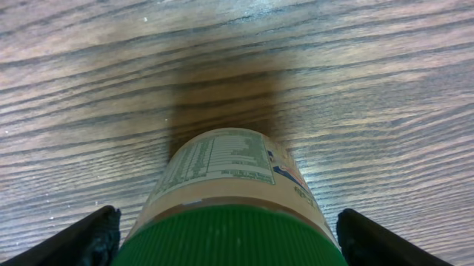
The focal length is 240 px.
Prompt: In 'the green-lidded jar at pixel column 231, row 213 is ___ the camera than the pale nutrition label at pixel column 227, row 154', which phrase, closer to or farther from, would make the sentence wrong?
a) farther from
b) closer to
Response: a)

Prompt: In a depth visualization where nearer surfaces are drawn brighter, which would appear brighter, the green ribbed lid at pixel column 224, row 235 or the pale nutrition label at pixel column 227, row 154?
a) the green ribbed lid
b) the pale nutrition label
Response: a)

